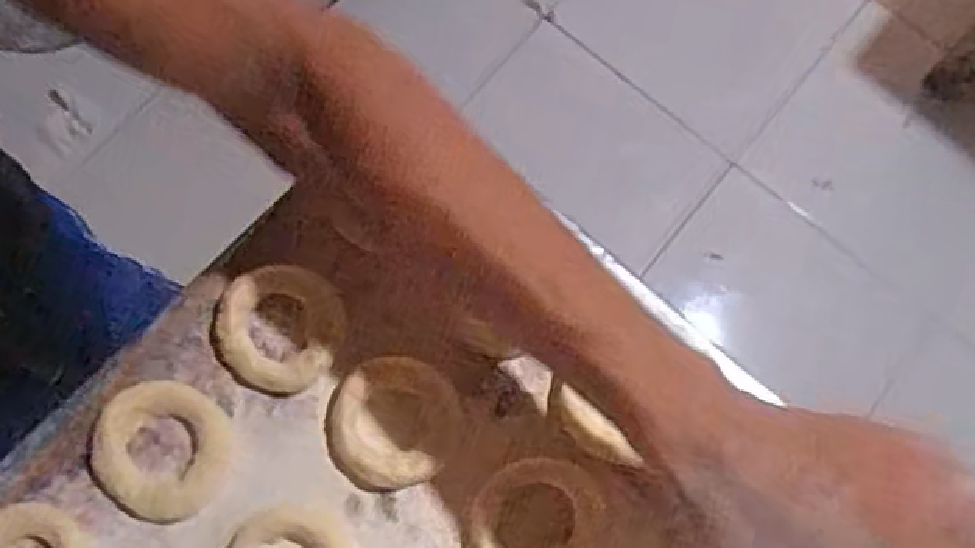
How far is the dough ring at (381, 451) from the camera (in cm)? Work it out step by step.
Opposite edges: (324, 421), (462, 421)
Actual size ≈ 6.7 cm
Apparent size = 462 − 324 = 138 px
Focal length ≈ 880 px
Depth = focal length × actual size / apparent size = 880 × 6.7 / 138 = 42.7 cm
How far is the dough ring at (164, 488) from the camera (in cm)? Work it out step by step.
Opposite edges: (90, 451), (233, 451)
Actual size ≈ 6.8 cm
Apparent size = 233 − 90 = 143 px
Depth = focal length × actual size / apparent size = 880 × 6.8 / 143 = 41.8 cm
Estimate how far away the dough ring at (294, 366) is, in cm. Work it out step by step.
Opposite edges: (212, 330), (345, 330)
Actual size ≈ 6.5 cm
Apparent size = 345 − 212 = 133 px
Depth = focal length × actual size / apparent size = 880 × 6.5 / 133 = 43.0 cm
